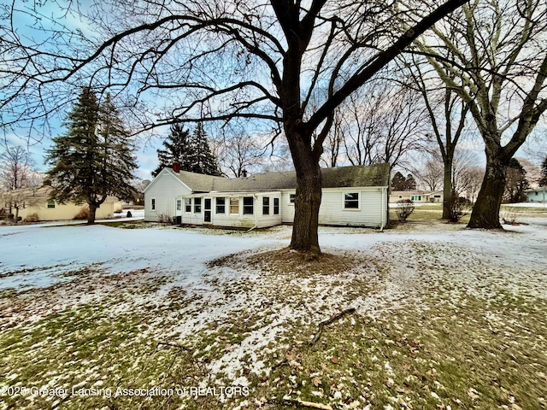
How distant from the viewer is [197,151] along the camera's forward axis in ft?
104

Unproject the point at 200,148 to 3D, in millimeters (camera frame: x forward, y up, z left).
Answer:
(31219, 8067, 10371)

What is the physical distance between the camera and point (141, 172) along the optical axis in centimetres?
2225

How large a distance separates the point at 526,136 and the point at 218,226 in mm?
17051

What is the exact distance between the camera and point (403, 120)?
1995 centimetres

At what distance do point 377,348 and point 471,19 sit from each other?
8155 mm

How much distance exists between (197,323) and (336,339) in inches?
75.6

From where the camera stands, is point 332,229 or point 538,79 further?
point 332,229

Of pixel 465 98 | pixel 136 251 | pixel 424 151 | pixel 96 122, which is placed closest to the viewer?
pixel 136 251

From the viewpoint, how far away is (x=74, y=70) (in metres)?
4.25

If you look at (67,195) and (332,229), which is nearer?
(332,229)

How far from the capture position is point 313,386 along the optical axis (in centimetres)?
208

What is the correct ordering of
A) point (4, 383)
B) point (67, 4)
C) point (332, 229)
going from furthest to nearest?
1. point (332, 229)
2. point (67, 4)
3. point (4, 383)

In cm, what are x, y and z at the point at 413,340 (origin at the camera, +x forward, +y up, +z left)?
(270, -166, -172)

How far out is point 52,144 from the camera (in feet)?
57.5

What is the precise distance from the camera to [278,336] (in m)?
2.83

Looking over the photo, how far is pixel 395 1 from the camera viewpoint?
365cm

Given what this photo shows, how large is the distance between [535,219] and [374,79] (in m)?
20.0

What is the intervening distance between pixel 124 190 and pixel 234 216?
1130 cm

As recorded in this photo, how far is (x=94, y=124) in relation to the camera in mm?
17719

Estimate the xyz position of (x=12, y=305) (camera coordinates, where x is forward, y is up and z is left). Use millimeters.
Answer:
(3869, -1766, 4593)

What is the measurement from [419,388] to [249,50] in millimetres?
6793

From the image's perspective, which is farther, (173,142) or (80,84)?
(173,142)
